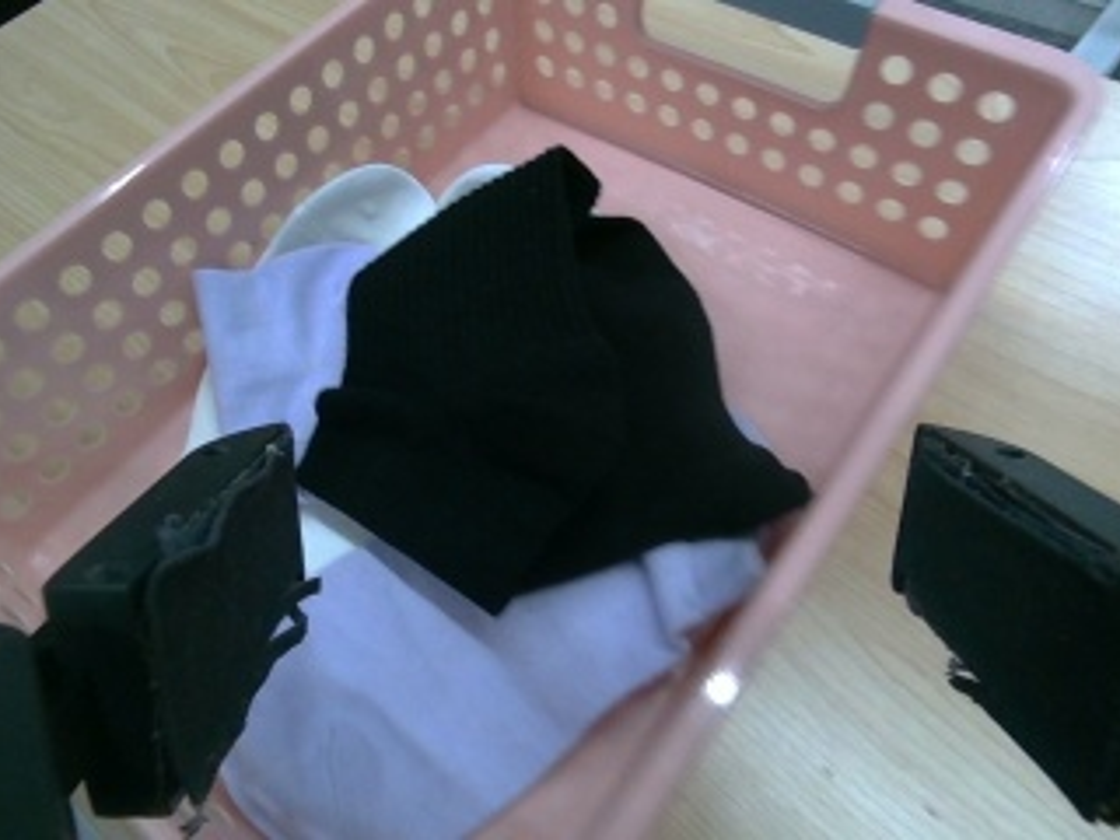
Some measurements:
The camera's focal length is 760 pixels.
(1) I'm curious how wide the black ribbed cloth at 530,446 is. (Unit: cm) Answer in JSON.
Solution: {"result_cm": 12.4}
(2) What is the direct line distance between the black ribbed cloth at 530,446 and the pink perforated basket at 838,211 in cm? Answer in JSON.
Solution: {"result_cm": 15.6}
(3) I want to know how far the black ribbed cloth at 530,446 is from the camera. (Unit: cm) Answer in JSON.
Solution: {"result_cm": 19.7}
